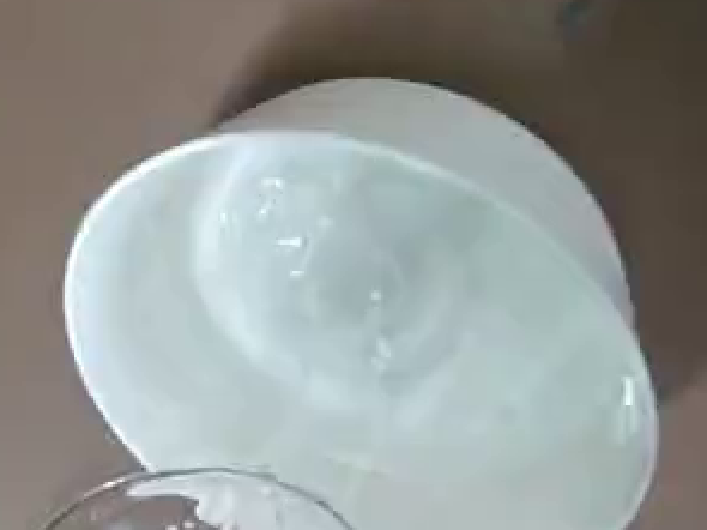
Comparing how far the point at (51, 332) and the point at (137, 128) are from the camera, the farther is the point at (51, 332).
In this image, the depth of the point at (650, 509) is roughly 23.4 centimetres.
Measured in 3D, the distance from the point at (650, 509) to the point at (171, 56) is 15.8 centimetres.
